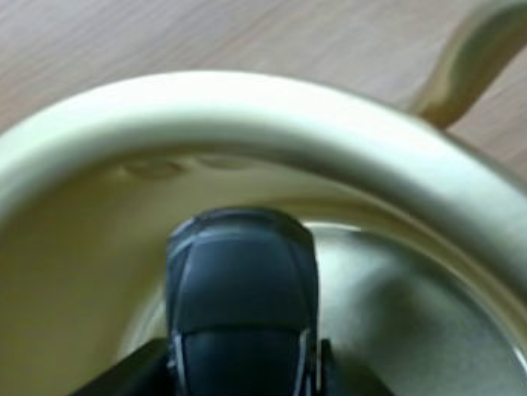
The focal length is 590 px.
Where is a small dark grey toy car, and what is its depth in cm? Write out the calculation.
Pixel: (239, 363)
Opposite edges: (174, 381), (316, 381)
Size in pixels = 316 - 174 = 142 px
Real size ~ 2.4 cm
Depth = focal length * real size / size in pixels = 590 * 2.4 / 142 = 10.0 cm
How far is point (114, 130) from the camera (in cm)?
9.9
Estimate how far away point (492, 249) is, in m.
0.077
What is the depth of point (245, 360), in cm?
9.8
